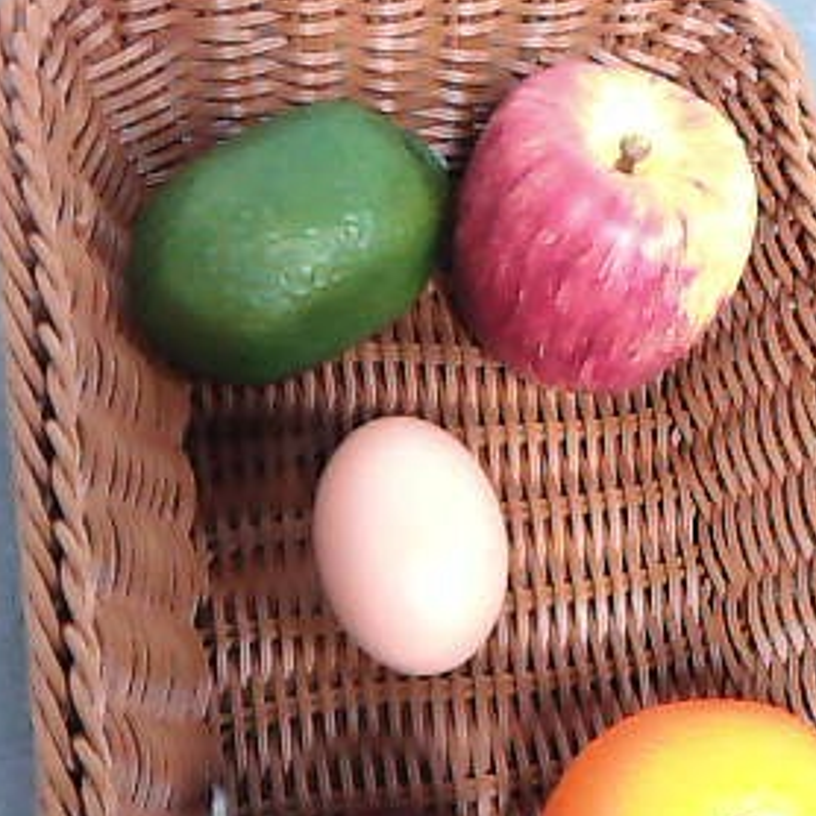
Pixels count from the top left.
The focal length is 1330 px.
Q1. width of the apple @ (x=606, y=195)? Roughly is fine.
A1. 7 centimeters

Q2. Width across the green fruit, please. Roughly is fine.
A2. 5 centimeters

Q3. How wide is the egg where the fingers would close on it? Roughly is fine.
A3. 4 centimeters

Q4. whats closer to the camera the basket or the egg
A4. the egg

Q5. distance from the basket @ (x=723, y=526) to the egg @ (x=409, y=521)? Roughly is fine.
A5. 9 centimeters

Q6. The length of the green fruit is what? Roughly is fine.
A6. 8 centimeters

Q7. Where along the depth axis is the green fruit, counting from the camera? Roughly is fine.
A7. 29 centimeters

